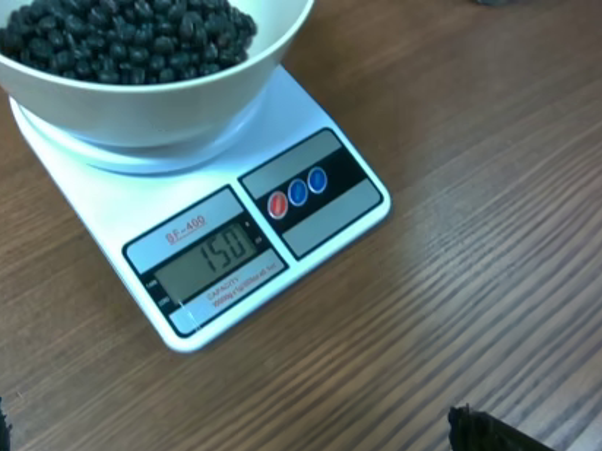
- required jaw opening for the display at column 216, row 256: 0.020 m
- the display at column 216, row 256 len: 0.051 m
- depth to the display at column 216, row 256: 0.242 m
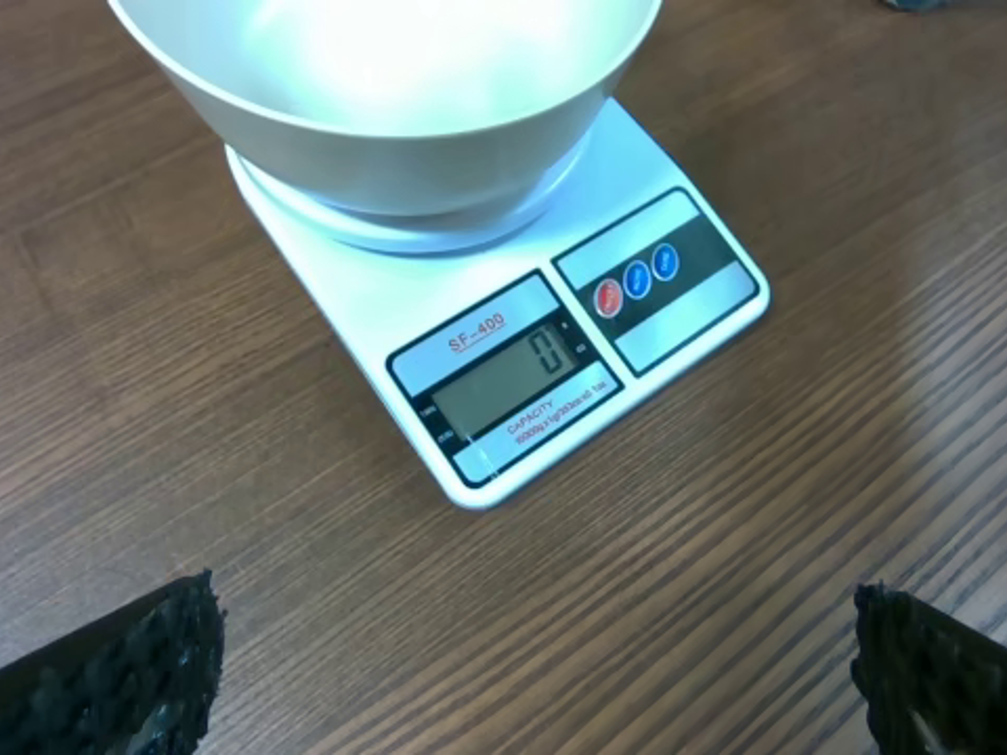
- depth to the white bowl at column 405, row 103: 0.258 m
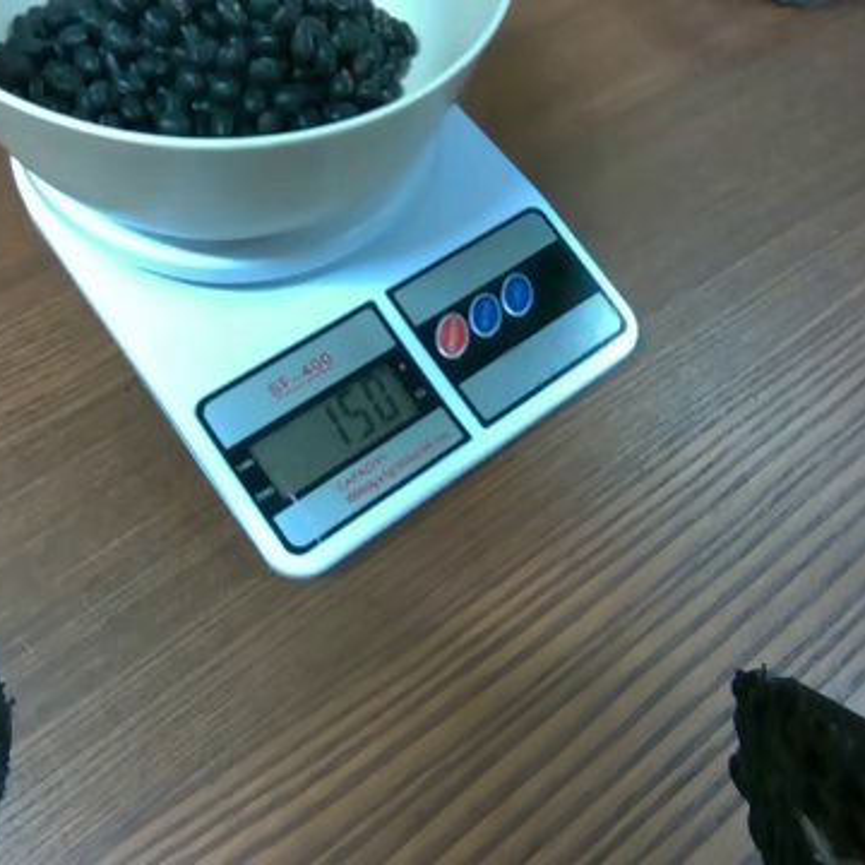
- depth to the bowl at column 186, row 188: 0.185 m
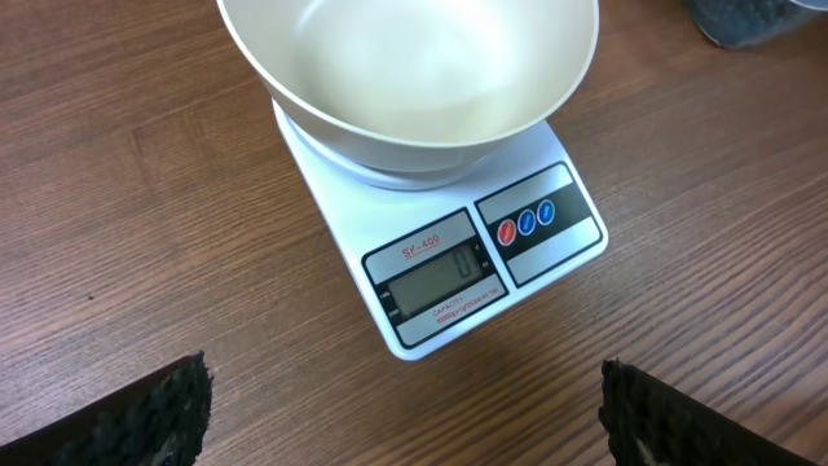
- depth to the display at column 453, row 271: 0.233 m
